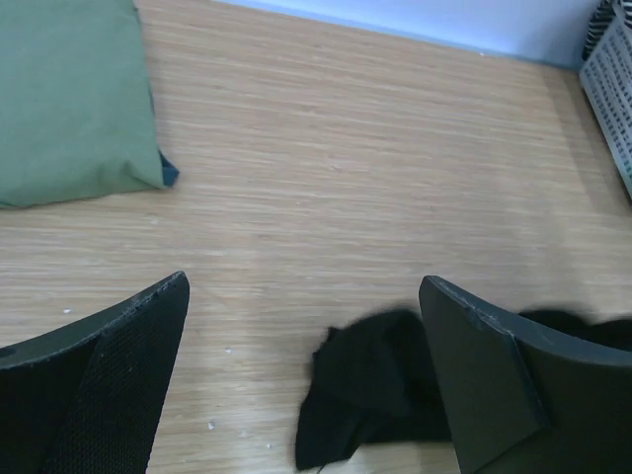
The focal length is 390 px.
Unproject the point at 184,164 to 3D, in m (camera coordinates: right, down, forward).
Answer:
(-0.127, -0.072, 0.370)

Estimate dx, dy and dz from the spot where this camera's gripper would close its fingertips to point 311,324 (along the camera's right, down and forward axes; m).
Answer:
(-0.001, 0.055, 0.183)

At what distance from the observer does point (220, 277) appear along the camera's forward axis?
1.083ft

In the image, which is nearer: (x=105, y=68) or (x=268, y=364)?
(x=268, y=364)

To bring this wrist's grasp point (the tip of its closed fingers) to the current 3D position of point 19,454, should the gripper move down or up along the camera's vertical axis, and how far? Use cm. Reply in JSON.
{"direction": "down", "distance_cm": 1.8}

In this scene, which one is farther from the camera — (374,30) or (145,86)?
(374,30)

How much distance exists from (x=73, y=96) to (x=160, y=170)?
10.1 centimetres

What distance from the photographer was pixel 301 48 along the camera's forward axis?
48.5 cm

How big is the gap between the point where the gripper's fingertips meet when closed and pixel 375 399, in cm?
17.7

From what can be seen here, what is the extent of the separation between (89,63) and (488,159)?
17.52 inches

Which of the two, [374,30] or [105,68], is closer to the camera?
[105,68]

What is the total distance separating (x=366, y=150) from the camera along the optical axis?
1.432ft

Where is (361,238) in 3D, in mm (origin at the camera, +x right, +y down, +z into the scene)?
(44, -1, 383)

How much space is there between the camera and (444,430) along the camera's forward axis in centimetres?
31.3

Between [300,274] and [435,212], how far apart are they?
172mm

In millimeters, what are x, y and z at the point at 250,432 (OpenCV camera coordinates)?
(-49, 142, 284)

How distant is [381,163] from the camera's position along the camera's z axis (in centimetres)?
43.4

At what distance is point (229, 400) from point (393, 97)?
0.395 m

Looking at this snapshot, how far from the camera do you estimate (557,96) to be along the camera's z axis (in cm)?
58.2

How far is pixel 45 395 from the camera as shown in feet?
0.224

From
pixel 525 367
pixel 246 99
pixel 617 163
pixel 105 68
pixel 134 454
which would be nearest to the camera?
pixel 525 367

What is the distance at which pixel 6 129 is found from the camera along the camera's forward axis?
0.303 metres

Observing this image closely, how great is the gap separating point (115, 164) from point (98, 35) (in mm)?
154

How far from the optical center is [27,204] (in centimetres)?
30.6

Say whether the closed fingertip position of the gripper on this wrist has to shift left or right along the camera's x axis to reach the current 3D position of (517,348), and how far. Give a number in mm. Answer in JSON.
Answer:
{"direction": "right", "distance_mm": 47}

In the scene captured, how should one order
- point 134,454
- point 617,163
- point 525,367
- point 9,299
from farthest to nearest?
point 617,163 > point 9,299 > point 134,454 > point 525,367

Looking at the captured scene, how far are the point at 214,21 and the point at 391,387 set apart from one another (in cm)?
45.4
